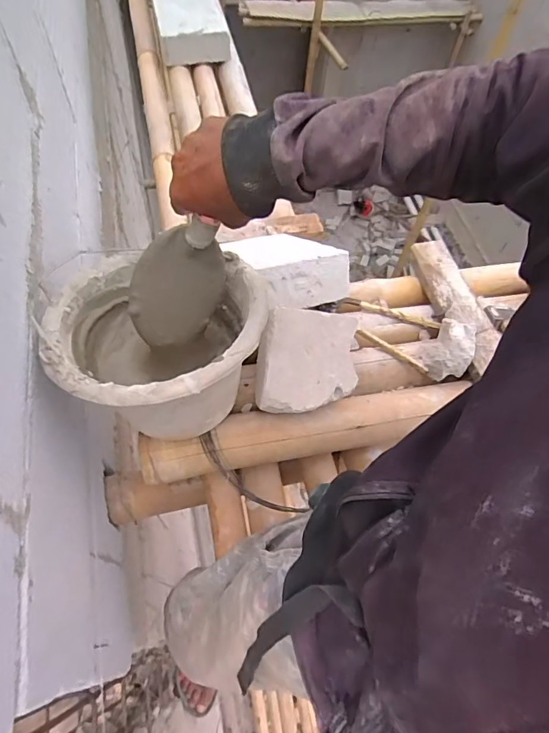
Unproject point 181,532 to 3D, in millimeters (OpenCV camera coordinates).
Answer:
(-330, 586, 1601)

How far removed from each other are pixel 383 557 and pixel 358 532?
0.080 feet

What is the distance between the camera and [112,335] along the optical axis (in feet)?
1.925

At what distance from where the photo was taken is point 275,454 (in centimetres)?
61.7

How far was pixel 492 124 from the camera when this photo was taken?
1.049 feet

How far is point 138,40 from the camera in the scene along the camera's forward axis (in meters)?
1.243

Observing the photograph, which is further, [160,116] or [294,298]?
[160,116]

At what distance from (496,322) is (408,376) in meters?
0.176

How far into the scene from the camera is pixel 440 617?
0.784 ft

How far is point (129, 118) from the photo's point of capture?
7.833ft

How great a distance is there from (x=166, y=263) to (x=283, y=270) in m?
0.202

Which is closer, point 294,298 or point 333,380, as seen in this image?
point 333,380

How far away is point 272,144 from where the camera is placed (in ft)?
1.023

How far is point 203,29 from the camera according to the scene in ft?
3.861

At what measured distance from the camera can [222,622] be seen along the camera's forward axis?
1.962 feet

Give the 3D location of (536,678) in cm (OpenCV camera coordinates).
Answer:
(9.7, 11.5, 17.0)

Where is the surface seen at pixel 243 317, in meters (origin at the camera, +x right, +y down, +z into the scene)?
(-0.038, -0.060, 0.552)

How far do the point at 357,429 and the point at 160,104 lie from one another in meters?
0.927

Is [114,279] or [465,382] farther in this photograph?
[465,382]

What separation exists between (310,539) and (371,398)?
0.928 feet

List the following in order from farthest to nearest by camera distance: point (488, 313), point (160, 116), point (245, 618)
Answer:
1. point (160, 116)
2. point (488, 313)
3. point (245, 618)

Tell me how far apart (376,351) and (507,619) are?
0.530 meters

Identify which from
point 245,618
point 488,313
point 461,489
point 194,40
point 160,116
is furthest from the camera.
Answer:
point 194,40
